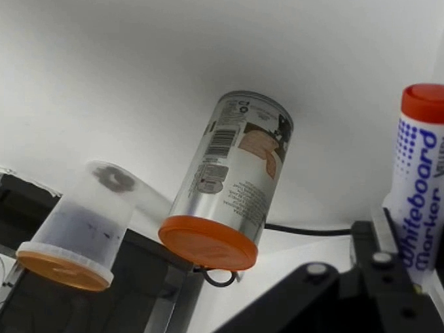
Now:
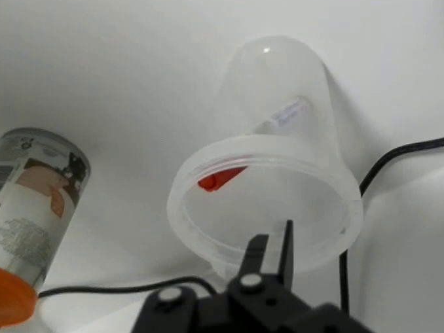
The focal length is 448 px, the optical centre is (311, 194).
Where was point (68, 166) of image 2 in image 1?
[278, 129]
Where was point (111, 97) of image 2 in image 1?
[323, 63]
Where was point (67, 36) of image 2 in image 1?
[289, 5]
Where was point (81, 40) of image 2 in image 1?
[302, 7]
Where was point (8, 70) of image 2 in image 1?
[232, 39]
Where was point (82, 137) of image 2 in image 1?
[290, 98]
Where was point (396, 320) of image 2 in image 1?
out of view
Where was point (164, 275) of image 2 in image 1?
[346, 223]
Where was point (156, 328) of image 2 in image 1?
on the gripper
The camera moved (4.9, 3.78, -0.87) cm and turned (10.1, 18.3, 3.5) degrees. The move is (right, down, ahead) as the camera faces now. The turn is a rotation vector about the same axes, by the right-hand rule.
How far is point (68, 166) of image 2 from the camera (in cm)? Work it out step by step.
Same point in image 1: (278, 129)
Lens distortion: small
With the camera's turn undone = (278, 129) rotated by (-10.1, -18.3, -3.5) degrees = (124, 214)
Disparity in x = 124 − 68 = 56 px
Pixels from centre = 124 − 311 = -187 px
Depth = (focal length × move right − pixels from centre × move ahead) / disparity = (448 × 4.9 − (-187) × (-0.87)) / 56 = (2195.2 − 162.69) / 56 = 2032.51 / 56 = 36.3 cm
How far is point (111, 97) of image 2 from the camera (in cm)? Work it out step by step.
Same point in image 1: (323, 63)
Lens distortion: small
With the camera's turn undone = (323, 63) rotated by (-10.1, -18.3, -3.5) degrees = (172, 146)
Disparity in x = 172 − 111 = 61 px
Pixels from centre = 172 − 311 = -139 px
Depth = (focal length × move right − pixels from centre × move ahead) / disparity = (448 × 4.9 − (-139) × (-0.87)) / 61 = (2195.2 − 120.93) / 61 = 2074.27 / 61 = 34.0 cm
